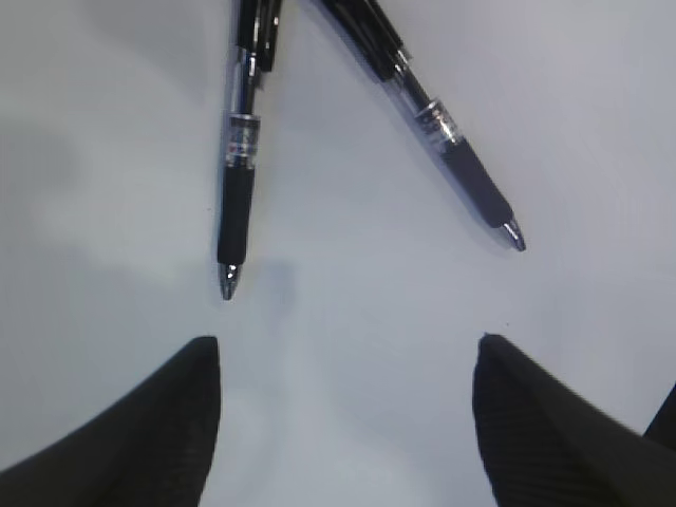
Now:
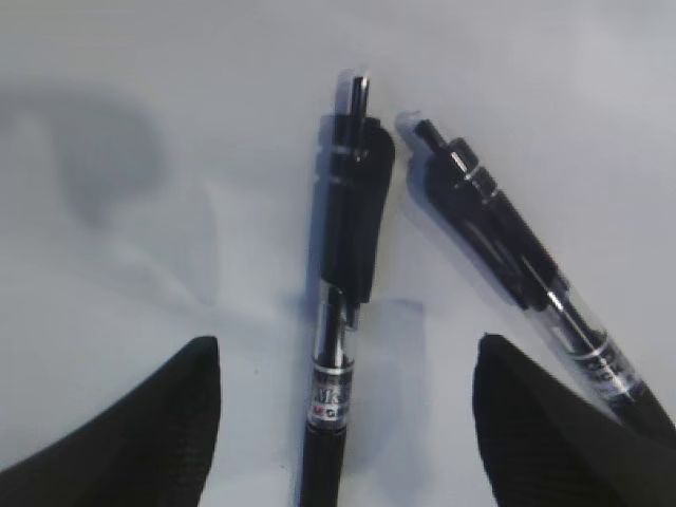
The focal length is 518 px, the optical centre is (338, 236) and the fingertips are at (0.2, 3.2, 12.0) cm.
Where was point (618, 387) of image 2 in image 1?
[445, 134]
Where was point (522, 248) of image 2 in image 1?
[376, 27]
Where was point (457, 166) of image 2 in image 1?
out of view
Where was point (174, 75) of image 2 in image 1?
out of view
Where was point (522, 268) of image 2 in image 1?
[378, 45]
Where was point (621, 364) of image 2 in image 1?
[447, 119]
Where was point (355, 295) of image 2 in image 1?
[262, 62]
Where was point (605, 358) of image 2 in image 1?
[436, 111]
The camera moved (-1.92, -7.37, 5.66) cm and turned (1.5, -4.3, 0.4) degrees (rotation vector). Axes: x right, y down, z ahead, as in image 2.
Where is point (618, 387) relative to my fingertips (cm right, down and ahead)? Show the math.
Same point in image 1: (445, 134)
Lens distortion: small
Without the rotation = (445, 134) rotated by (-1.5, 4.3, -0.4) degrees = (485, 145)
Disparity in y = 145 − 387 = -242 px
Pixels from centre = 145 − 236 = -91 px
Depth = (focal length × move down − pixels from centre × move ahead) / disparity = (518 × (-7.37) − (-91) × 5.66) / (-242) = (-3817.66 − (-515.06)) / (-242) = -3302.6 / (-242) = 13.6 cm
Right of the camera = (x − centre x) × depth / focal length = (618 − 338) × 13.6 / 518 = 7.4 cm
Down from the camera = (y − centre y) × depth / focal length = (387 − 236) × 13.6 / 518 = 4.0 cm
From the fingertips = (right, down, depth) − fingertips = (7.4, 4.0, 13.6) − (0.2, 3.2, 12.0) = (7.2, 0.8, 1.6) cm
Is that point where the fingertips would close? no
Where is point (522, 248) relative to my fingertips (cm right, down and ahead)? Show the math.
Same point in image 1: (376, 27)
Lens distortion: small
Without the rotation = (376, 27) rotated by (-1.5, 4.3, -0.4) degrees = (413, 41)
Disparity in y = 41 − 248 = -207 px
Pixels from centre = 41 − 236 = -195 px
Depth = (focal length × move down − pixels from centre × move ahead) / disparity = (518 × (-7.37) − (-195) × 5.66) / (-207) = (-3817.66 − (-1103.7)) / (-207) = -2713.96 / (-207) = 13.1 cm
Right of the camera = (x − centre x) × depth / focal length = (522 − 338) × 13.1 / 518 = 4.7 cm
Down from the camera = (y − centre y) × depth / focal length = (248 − 236) × 13.1 / 518 = 0.3 cm
From the fingertips = (right, down, depth) − fingertips = (4.7, 0.3, 13.1) − (0.2, 3.2, 12.0) = (4.5, -2.9, 1.1) cm
Is that point where the fingertips would close? no
